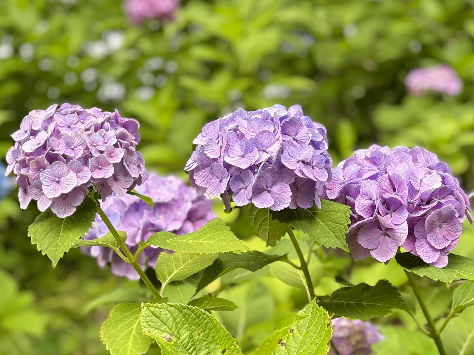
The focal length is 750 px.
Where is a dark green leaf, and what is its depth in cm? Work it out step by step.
Location: (234, 263)
Edges: (201, 275), (284, 256)
Apparent size = √((284 - 201)² + (275 - 256)²) = 85 px
True size ≈ 9.2 cm
Depth = focal length · true size / apparent size = 750 · 9.2 / 85 = 81.2 cm
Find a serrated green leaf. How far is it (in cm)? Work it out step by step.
Location: (200, 240)
Edges: (143, 243), (250, 249)
Apparent size = √((250 - 143)² + (249 - 243)²) = 107 px
True size ≈ 11.0 cm
Depth = focal length · true size / apparent size = 750 · 11.0 / 107 = 77.1 cm
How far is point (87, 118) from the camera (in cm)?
80.1
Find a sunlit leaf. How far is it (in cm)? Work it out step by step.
Location: (61, 230)
Edges: (36, 245), (95, 209)
Apparent size = √((95 - 36)² + (245 - 209)²) = 69 px
True size ≈ 7.0 cm
Depth = focal length · true size / apparent size = 750 · 7.0 / 69 = 76.1 cm
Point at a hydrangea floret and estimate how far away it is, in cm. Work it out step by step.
Location: (263, 158)
Edges: (192, 155), (330, 160)
Apparent size = √((330 - 192)² + (160 - 155)²) = 138 px
True size ≈ 14.2 cm
Depth = focal length · true size / apparent size = 750 · 14.2 / 138 = 77.2 cm
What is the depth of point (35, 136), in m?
0.785
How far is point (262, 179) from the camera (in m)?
0.750
